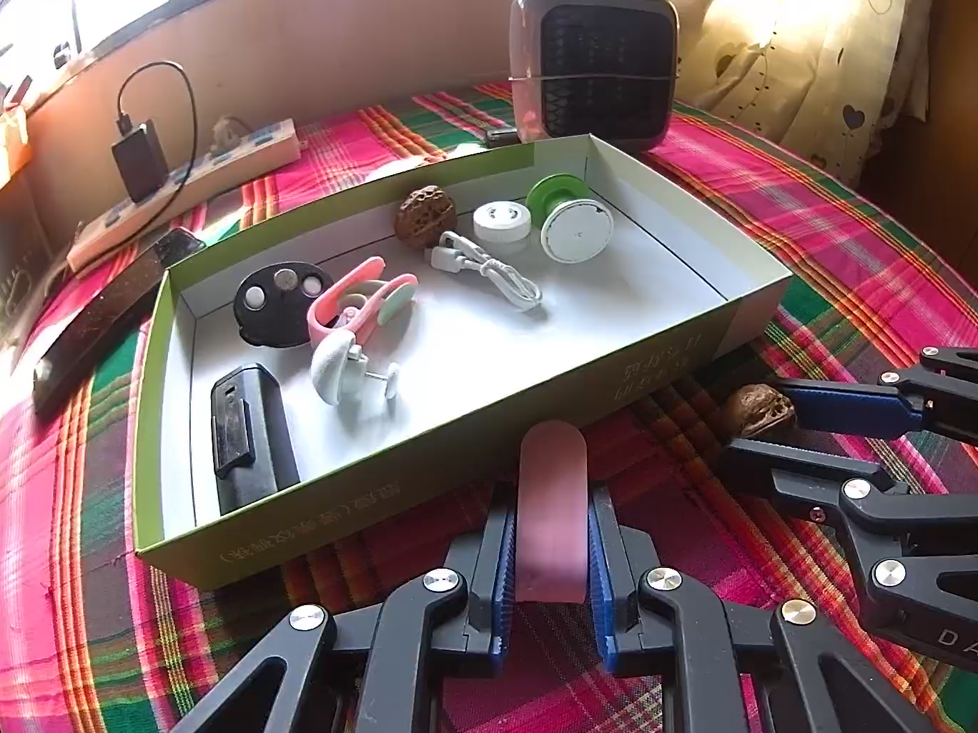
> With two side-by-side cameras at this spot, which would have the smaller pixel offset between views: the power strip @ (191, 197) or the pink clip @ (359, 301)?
The power strip.
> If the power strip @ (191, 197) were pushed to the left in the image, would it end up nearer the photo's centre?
No.
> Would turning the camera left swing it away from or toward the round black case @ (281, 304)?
Toward.
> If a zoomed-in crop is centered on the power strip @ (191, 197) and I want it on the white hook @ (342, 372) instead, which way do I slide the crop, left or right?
Right.
